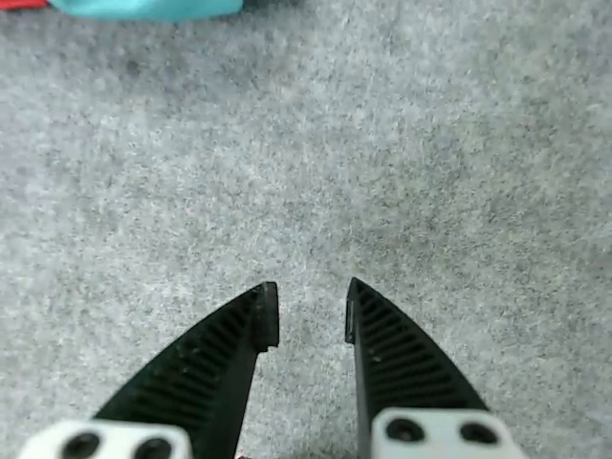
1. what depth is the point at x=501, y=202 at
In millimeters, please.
About 162 millimeters.
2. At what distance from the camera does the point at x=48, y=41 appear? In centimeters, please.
The depth is 15 centimeters.
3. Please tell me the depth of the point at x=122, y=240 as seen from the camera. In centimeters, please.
Roughly 17 centimeters.
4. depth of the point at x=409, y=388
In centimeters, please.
The depth is 9 centimeters.
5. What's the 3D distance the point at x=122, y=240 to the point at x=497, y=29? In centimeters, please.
About 16 centimeters apart.
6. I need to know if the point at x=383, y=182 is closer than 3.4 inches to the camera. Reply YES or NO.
NO
